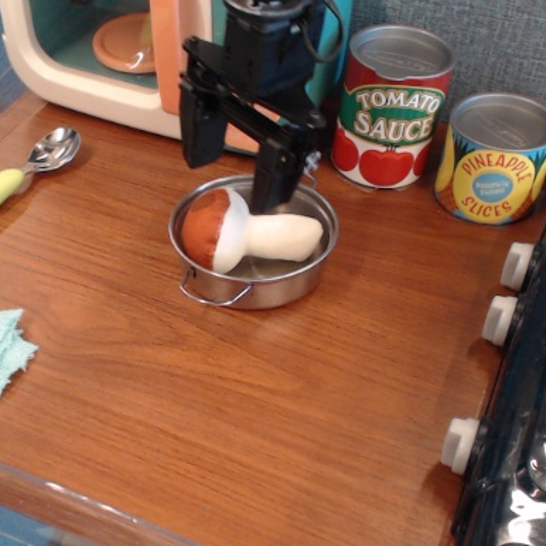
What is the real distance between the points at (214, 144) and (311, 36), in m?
0.093
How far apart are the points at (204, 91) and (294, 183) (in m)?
0.072
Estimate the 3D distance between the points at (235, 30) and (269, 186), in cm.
8.1
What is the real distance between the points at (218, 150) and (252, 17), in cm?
11.3
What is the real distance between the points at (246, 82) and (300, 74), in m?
0.034
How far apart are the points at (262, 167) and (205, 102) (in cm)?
5.6
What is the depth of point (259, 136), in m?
0.463
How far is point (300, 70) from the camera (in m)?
0.456
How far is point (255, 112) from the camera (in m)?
0.468
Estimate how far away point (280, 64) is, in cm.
44.2
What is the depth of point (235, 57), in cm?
44.2
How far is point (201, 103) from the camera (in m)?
0.478
